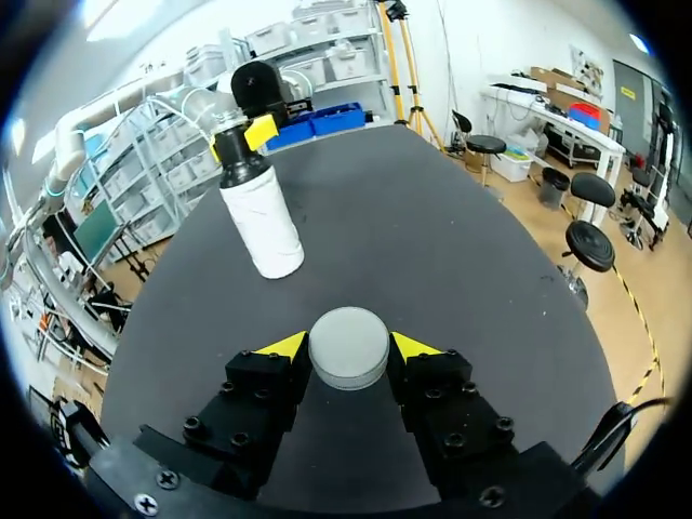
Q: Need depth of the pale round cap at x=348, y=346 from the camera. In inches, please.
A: around 3.7 in
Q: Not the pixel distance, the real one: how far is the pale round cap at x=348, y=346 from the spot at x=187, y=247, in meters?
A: around 0.461 m
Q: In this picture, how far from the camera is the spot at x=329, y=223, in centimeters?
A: around 33.3 cm
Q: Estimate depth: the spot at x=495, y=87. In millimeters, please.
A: around 1353 mm
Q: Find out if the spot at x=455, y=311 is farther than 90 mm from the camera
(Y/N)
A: Y
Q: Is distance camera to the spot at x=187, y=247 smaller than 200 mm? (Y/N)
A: N
